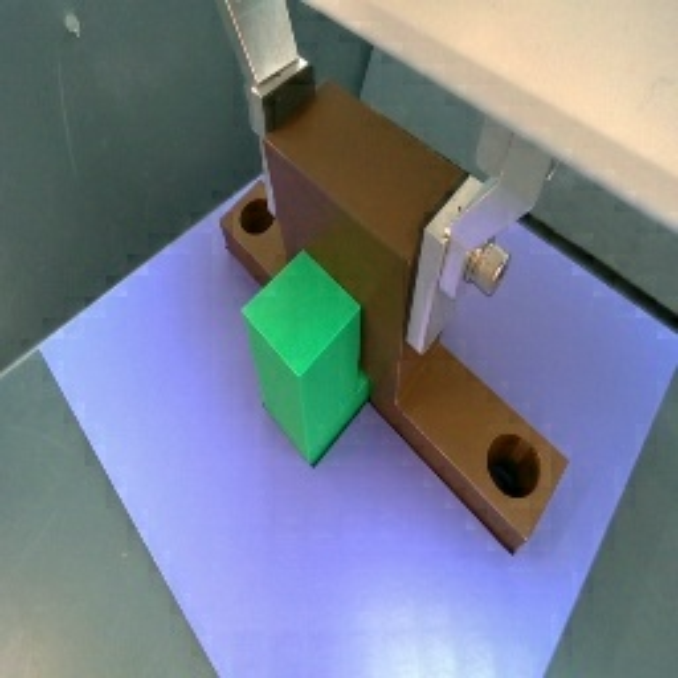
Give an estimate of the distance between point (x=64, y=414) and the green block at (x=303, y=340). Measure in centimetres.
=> roughly 18.5 cm
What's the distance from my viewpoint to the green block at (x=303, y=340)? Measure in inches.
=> roughly 5.5 in
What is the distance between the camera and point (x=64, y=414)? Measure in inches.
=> roughly 9.6 in
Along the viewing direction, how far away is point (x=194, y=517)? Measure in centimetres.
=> roughly 16.4 cm
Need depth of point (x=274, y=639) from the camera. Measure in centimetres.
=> roughly 14.5 cm
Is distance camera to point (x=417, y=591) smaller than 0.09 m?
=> no
